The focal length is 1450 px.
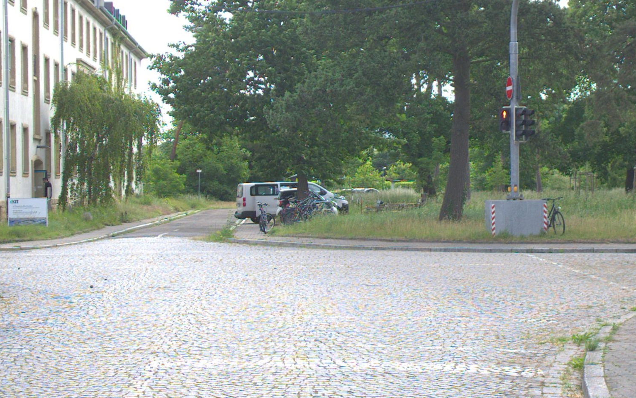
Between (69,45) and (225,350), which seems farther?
(69,45)

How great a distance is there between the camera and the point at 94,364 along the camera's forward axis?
1294 cm

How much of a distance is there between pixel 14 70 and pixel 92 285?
118 ft

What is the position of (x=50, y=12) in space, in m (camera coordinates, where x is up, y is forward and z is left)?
(8.39, 65.82, 12.10)

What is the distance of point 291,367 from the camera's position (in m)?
12.4

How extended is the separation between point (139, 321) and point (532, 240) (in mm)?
21408

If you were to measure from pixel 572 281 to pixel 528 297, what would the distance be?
3.75m

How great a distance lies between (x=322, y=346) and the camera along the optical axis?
46.0 ft

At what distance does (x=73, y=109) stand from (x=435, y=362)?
55683mm

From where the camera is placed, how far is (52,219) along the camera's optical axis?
48.5 m

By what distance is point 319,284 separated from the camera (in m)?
22.8

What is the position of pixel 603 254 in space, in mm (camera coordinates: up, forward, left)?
(-1186, 31402, -6186)

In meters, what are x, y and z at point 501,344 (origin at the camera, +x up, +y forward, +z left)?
(-1.44, 14.48, -1.83)

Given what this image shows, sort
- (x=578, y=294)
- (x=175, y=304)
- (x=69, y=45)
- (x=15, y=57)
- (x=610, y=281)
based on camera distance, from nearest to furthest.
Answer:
(x=175, y=304) → (x=578, y=294) → (x=610, y=281) → (x=15, y=57) → (x=69, y=45)

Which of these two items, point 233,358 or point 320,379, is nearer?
point 320,379

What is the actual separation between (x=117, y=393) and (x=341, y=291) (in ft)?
34.5

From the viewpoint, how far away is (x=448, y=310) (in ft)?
59.0

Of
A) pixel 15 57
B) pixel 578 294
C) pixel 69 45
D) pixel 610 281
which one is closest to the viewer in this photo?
pixel 578 294

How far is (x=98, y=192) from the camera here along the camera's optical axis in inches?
2725

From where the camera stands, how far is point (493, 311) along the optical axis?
58.9 ft

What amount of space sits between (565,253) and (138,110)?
38678 mm

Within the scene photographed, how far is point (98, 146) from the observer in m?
67.8
